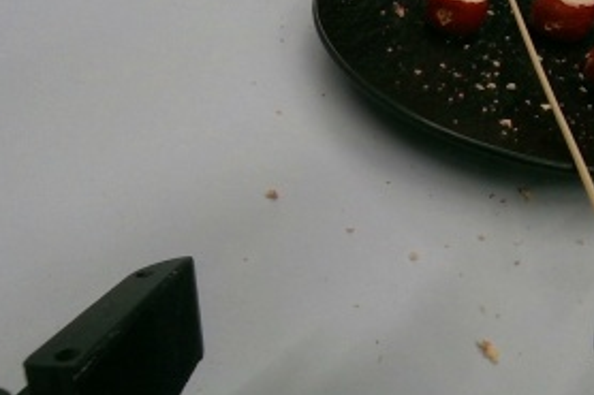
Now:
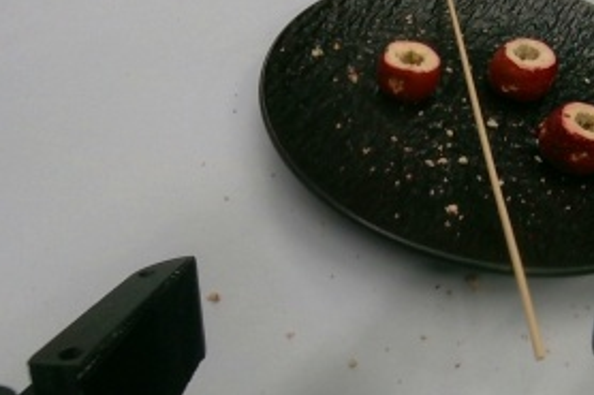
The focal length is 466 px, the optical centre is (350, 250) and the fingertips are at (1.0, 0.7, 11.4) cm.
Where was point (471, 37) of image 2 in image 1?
out of view
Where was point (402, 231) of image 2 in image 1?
[463, 132]
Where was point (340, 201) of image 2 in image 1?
[401, 103]
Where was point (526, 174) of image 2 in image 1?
[573, 101]
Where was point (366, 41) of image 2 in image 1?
out of view
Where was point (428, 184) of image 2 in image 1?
[480, 103]
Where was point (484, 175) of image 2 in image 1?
[532, 98]
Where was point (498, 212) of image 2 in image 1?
[557, 122]
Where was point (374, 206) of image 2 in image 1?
[433, 112]
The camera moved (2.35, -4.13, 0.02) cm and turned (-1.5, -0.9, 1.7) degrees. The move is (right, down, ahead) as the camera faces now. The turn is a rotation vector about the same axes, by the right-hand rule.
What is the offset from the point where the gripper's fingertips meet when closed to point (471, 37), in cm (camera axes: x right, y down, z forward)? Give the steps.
Match in image 1: out of view, so can't triangulate
Depth by eye: about 25.7 cm
Right of the camera: about 6.7 cm
Down from the camera: about -11.9 cm
Offset = (right, down, depth) - fingertips = (6.7, -11.9, 25.7) - (1.0, 0.7, 11.4) = (5.7, -12.6, 14.3) cm
Between the fingers? no
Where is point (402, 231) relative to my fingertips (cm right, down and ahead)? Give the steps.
Match in image 1: (463, 132)
Lens distortion: small
Corrected for the turn = (463, 132) rotated by (1.5, 0.9, -1.7) degrees = (468, 115)
Shift in y = 115 - 231 = -116 px
Pixels from centre = 115 - 250 = -135 px
Depth = (focal length * move down - pixels from centre * move ahead) / shift = (466 * (-4.13) - (-135) * 0.02) / (-116) = (-1924.58 - (-2.7)) / (-116) = -1921.88 / (-116) = 16.6 cm
Right of the camera = (x - centre x) * depth / focal length = (402 - 350) * 16.6 / 466 = 1.9 cm
Down from the camera = (y - centre y) * depth / focal length = (231 - 250) * 16.6 / 466 = -0.7 cm
Offset = (right, down, depth) - fingertips = (1.9, -0.7, 16.6) - (1.0, 0.7, 11.4) = (0.9, -1.4, 5.2) cm
Between the fingers? no
